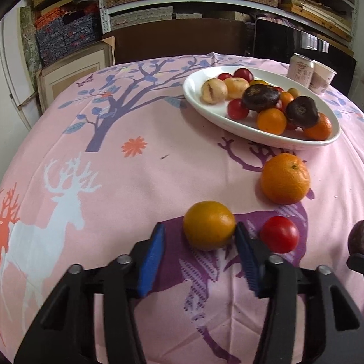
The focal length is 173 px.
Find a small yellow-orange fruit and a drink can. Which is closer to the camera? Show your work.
Small yellow-orange fruit: at (210, 225), depth ~ 10.7 cm
Drink can: at (300, 70), depth ~ 29.0 cm
Compare the depths: 10.7 < 29.0
Closer: small yellow-orange fruit
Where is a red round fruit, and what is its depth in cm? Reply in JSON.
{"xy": [279, 234], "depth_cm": 11.3}
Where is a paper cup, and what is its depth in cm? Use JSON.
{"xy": [323, 76], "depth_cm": 28.3}
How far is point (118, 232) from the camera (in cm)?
13.3
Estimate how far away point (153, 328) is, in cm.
9.0
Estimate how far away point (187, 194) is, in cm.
15.5
